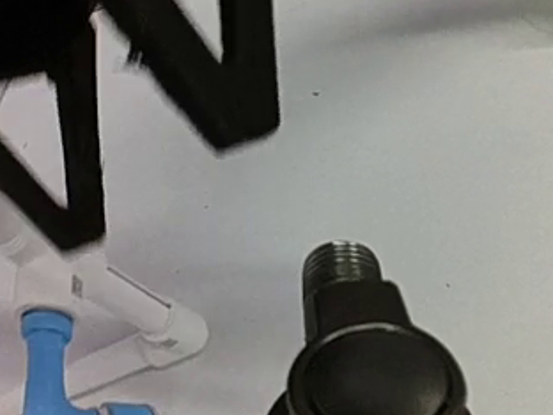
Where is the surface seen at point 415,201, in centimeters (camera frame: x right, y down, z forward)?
(9.5, -0.4, 40.5)

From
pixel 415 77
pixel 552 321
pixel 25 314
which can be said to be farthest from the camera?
pixel 415 77

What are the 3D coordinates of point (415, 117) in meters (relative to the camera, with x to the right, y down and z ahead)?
(0.103, -0.067, 0.437)

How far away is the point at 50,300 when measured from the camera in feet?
0.943

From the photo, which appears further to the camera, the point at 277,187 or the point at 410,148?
the point at 277,187

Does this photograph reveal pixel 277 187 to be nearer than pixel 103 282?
No

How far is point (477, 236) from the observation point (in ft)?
1.217

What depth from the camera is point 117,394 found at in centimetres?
45.1

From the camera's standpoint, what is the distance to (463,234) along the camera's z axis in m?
0.377

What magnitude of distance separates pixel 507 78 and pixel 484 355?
0.677 feet

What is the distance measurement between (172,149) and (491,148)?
0.288 meters

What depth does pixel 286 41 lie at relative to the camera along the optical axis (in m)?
0.545

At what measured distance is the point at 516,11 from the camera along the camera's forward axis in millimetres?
439

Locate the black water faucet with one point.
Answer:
[374,396]

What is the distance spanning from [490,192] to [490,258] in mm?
48

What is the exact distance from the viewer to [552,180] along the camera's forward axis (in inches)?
14.26

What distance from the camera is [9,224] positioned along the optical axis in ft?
0.927

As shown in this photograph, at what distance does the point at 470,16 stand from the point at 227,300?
0.297 metres
